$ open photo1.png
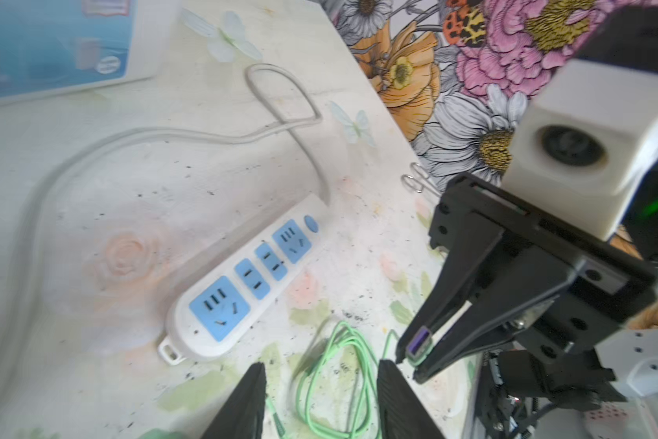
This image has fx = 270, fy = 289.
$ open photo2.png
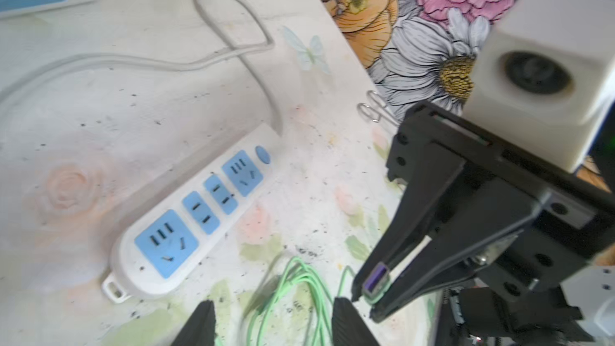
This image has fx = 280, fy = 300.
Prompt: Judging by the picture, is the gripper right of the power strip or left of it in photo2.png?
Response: Right

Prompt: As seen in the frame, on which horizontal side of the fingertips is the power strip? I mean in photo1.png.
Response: Left

